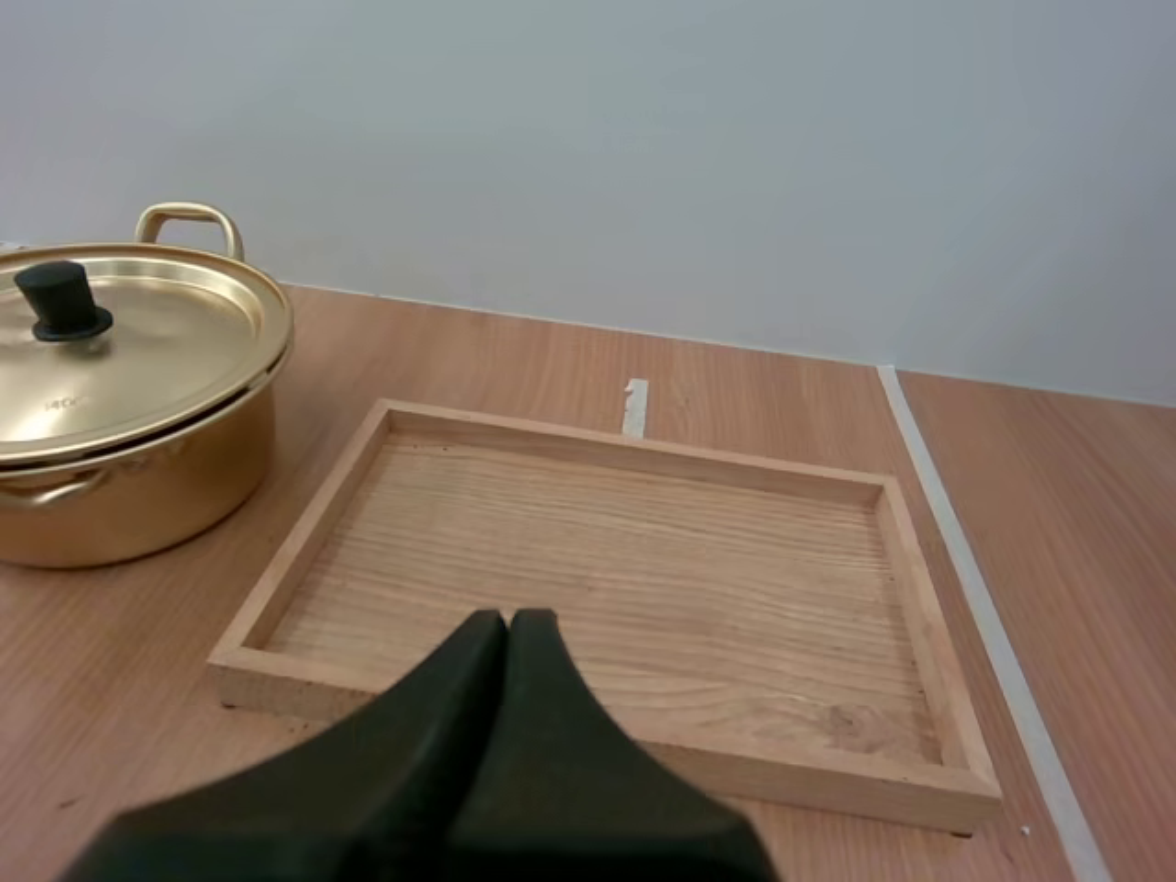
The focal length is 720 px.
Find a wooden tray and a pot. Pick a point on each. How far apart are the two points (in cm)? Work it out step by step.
Wooden tray: at (627, 550), depth ≈ 31.3 cm
Pot: at (111, 469), depth ≈ 25.1 cm
Offset across the image ≈ 19.0 cm
Depth offset = 31.3 − 25.1 = 6.2 cm
Distance = √(offset across the image² + depth offset²) = √(19.0² + 6.2²) = 20.0 cm
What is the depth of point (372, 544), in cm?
30.1
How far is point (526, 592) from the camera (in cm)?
28.9
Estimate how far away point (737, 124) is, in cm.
39.9
